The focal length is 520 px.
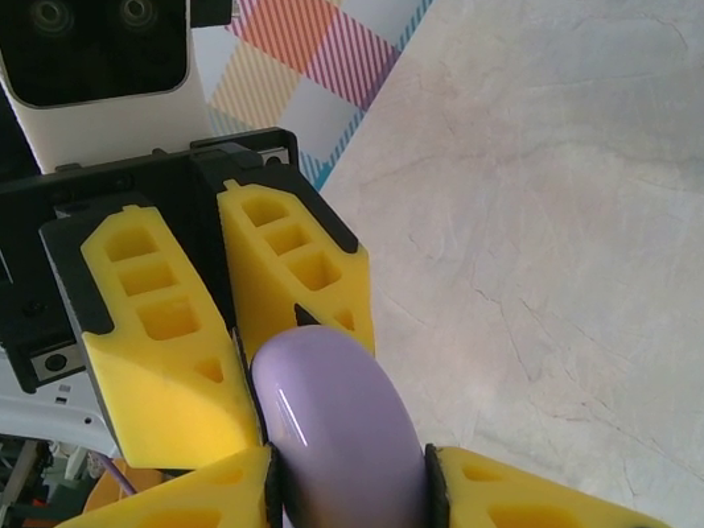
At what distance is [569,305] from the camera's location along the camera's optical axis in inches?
12.00

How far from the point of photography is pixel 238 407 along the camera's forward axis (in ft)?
0.299

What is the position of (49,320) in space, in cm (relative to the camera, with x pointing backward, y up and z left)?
(-14.4, -1.6, 8.6)

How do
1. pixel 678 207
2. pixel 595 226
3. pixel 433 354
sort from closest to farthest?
pixel 678 207 → pixel 595 226 → pixel 433 354

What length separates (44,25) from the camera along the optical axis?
11.0 cm

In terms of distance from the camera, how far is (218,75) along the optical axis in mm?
629

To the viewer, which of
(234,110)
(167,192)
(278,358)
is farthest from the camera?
(234,110)

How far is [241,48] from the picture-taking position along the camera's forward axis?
62.1 cm

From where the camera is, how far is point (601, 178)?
1.043 ft

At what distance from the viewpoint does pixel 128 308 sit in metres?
0.101

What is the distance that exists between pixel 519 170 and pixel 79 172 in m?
0.315

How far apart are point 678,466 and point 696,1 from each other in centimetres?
26.1

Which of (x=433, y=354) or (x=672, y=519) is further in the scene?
(x=433, y=354)

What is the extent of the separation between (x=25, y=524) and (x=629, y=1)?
3.761 metres

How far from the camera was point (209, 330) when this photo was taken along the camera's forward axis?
0.334 feet

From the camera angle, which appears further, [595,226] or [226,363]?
[595,226]

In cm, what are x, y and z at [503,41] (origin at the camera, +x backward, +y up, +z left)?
(-45.2, 19.1, -13.1)

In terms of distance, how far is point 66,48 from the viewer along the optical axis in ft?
0.379

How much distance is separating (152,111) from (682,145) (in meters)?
0.272

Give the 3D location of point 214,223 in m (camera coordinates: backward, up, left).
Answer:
(-0.144, 0.011, 0.038)

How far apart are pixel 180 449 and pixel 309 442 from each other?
0.119 ft

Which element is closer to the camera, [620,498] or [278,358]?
[278,358]

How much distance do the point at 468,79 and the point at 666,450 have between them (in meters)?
0.352
